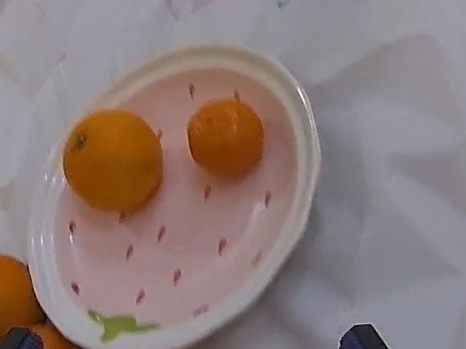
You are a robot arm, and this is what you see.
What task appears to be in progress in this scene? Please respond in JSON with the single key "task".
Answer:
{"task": "moving round citrus fruits onto or off a plate"}
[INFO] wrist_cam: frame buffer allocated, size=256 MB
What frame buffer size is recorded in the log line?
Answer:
The recorded frame buffer size is 256 MB.
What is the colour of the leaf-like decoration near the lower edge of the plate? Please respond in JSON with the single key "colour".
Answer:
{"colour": "green"}
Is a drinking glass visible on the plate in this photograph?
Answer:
No, there is no drinking glass on the plate.
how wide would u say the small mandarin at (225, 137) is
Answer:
43 mm
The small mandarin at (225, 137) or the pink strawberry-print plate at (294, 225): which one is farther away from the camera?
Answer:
The small mandarin
